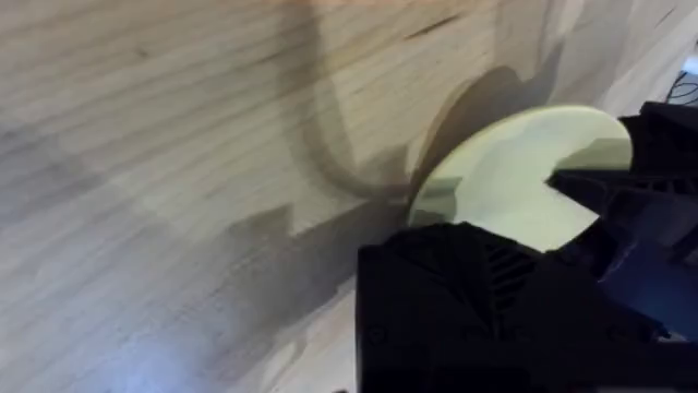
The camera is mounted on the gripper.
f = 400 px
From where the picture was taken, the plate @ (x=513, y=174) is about 18.9 cm away.
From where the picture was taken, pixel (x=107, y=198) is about 8.5 cm away.
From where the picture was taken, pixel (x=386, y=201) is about 17.1 cm away.
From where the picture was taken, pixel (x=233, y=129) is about 10.0 cm away.
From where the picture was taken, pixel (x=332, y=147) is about 13.0 cm away.
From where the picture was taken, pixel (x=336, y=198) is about 14.5 cm away.
